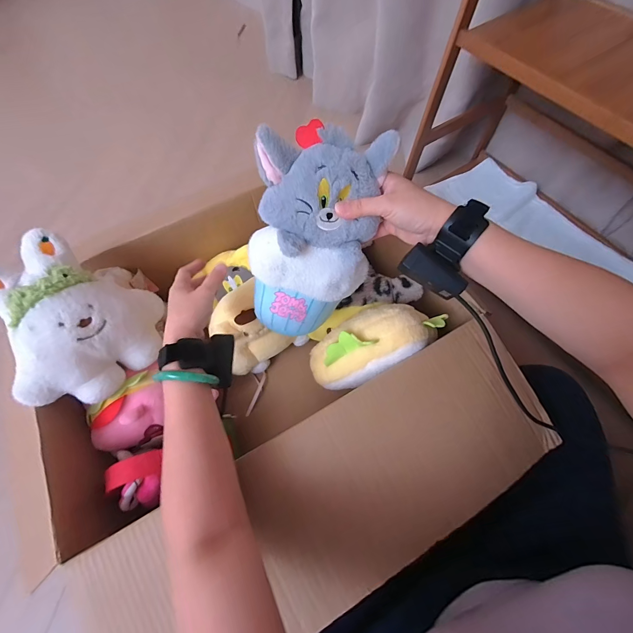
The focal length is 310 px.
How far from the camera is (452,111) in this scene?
77.7cm

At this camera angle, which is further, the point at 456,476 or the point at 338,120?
the point at 338,120

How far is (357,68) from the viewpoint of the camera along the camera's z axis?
1002 mm

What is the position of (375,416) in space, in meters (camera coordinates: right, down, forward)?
(0.078, 0.131, 0.411)

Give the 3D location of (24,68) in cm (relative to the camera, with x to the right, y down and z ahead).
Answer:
(-169.4, -143.7, 182.4)

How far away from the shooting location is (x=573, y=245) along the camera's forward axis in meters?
0.77

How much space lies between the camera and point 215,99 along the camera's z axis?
1.13 metres

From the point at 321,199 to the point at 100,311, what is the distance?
0.35m

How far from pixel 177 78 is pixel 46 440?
1.28 meters

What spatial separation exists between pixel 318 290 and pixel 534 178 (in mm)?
861

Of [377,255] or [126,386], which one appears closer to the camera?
[126,386]

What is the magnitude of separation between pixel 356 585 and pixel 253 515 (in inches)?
5.60

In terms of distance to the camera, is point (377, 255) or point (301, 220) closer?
point (301, 220)

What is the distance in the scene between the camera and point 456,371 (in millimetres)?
438

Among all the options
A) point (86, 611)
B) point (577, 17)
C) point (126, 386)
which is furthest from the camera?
point (577, 17)

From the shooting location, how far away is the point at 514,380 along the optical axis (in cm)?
44.8

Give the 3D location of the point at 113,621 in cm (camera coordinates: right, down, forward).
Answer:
(-21.5, 32.3, 33.3)

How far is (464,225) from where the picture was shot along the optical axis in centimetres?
31.5

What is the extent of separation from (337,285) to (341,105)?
3.241 feet

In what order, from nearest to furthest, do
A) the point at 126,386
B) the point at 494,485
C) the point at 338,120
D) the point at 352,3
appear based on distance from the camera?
1. the point at 494,485
2. the point at 126,386
3. the point at 352,3
4. the point at 338,120

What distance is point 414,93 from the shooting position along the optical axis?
36.15 inches

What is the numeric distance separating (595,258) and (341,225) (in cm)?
76.0

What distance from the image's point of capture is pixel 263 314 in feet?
1.41
